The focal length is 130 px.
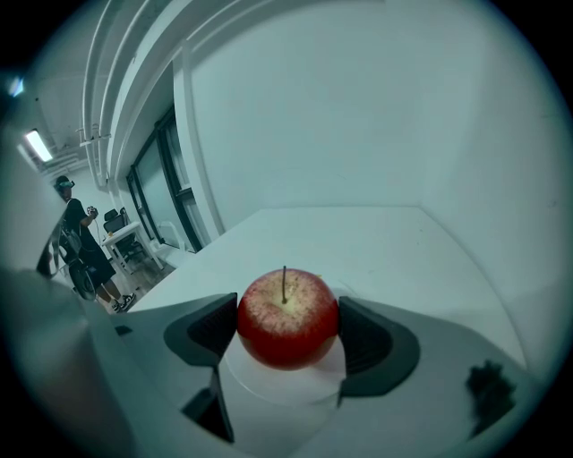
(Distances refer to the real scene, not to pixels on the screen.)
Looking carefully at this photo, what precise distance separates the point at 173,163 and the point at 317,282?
1.822 meters

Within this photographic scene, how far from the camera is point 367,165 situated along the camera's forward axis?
37.3 centimetres

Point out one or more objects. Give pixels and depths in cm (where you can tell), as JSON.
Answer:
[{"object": "plate", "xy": [269, 382]}, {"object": "apple", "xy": [286, 318], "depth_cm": 6.3}]

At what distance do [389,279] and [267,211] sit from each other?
47.1cm

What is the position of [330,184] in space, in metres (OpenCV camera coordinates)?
(0.149, -0.151, 0.447)

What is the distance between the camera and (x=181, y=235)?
171.7 cm

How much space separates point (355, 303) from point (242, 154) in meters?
0.613

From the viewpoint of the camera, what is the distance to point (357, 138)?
34.7 cm

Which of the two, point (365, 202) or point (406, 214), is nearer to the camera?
point (406, 214)

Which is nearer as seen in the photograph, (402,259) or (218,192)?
(402,259)

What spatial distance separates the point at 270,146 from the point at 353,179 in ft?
1.047

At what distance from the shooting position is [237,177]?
570mm

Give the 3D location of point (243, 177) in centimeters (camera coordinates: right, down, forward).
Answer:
(-19.4, -22.2, 55.8)

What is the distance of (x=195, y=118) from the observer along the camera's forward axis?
0.497 m

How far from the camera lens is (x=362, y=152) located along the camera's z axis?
0.362 metres

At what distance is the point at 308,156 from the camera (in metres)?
0.430

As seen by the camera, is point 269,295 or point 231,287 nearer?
point 269,295

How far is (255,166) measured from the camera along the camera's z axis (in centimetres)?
51.7
